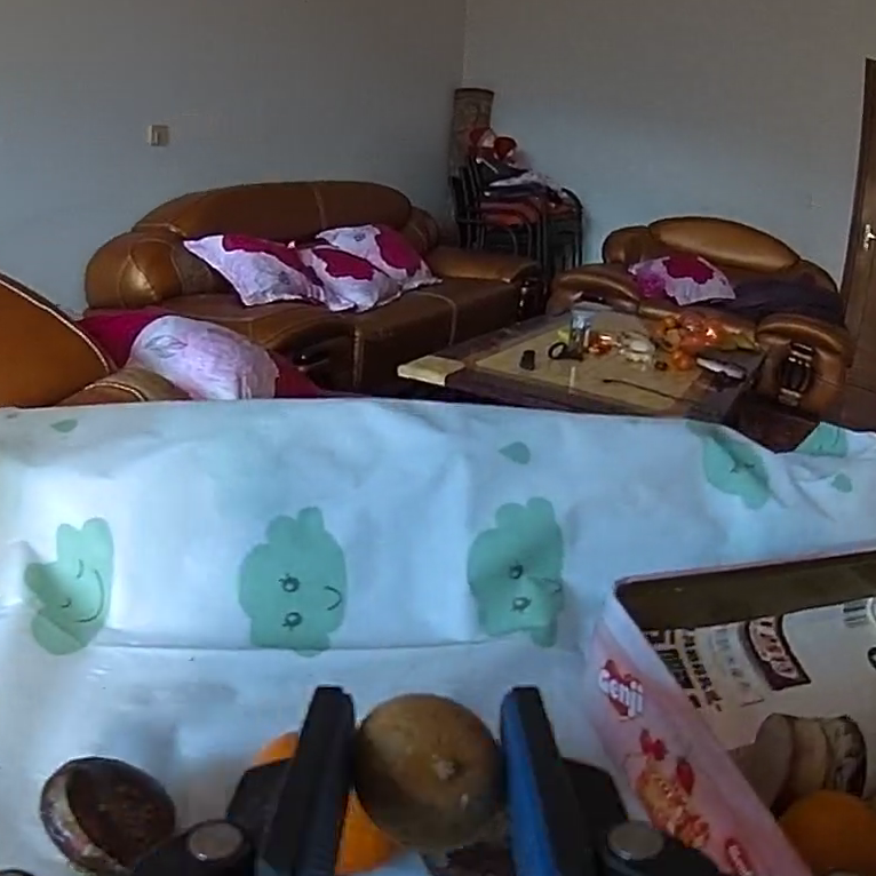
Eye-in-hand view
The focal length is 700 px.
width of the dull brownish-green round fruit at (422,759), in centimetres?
Approx. 2.4 centimetres
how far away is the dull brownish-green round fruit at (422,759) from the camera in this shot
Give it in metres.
Approx. 0.106 metres
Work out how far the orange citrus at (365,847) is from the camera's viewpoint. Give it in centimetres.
Approx. 16.6 centimetres
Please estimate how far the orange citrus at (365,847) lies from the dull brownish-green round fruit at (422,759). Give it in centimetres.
Approx. 7.6 centimetres
